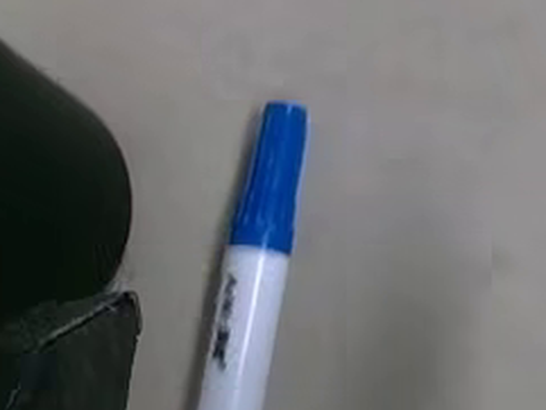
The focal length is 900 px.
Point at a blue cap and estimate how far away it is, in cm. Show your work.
Position in the image: (263, 220)
Edge pixels: (260, 247), (282, 103)
Apparent span = sqrt((282 - 260)^2 + (247 - 103)^2) = 146 px
True span: about 3.0 cm
Distance from the camera = focal length * true span / apparent span = 900 * 3.0 / 146 = 18.5 cm
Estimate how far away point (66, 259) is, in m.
0.169
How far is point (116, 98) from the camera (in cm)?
20.1
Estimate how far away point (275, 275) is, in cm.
18.1
